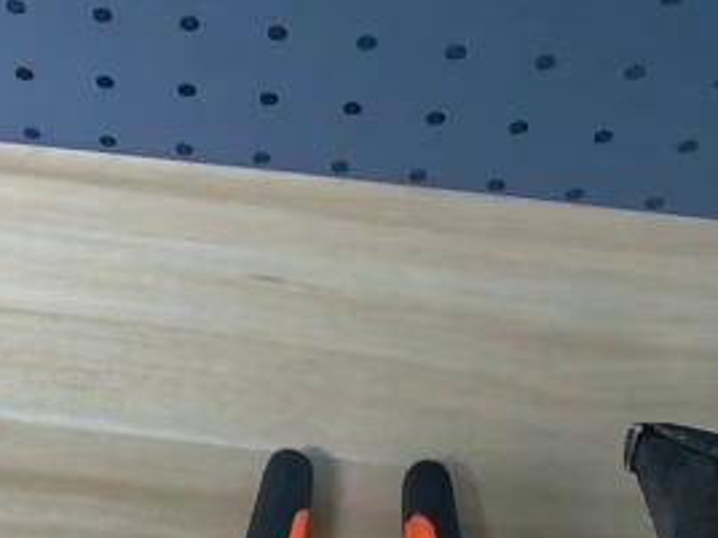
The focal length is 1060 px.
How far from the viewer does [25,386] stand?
0.28 meters

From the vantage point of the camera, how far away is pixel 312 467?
268mm

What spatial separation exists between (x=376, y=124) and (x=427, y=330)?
65 millimetres

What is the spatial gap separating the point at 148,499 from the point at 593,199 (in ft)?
0.58

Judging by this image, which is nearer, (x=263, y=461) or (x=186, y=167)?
(x=263, y=461)

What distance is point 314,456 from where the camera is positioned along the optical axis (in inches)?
11.16

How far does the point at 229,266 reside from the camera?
0.32 meters

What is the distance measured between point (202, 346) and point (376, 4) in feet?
0.34

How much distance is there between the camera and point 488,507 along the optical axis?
28.4cm

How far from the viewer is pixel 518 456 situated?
0.30 m

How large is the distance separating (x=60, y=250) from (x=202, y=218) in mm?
45

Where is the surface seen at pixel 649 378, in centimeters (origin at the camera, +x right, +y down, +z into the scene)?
(8.3, 3.3, 32.3)

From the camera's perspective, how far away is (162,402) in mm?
284

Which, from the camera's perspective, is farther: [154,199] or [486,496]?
[154,199]

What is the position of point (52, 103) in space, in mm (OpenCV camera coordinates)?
(-94, -51, 321)

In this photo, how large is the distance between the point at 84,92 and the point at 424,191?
112mm

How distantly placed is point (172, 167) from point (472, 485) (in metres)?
0.14

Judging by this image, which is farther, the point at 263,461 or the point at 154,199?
the point at 154,199

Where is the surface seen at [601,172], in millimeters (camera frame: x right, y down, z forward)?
(73, -29, 347)

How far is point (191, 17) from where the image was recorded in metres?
0.30

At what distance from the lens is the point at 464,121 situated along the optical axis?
331 mm
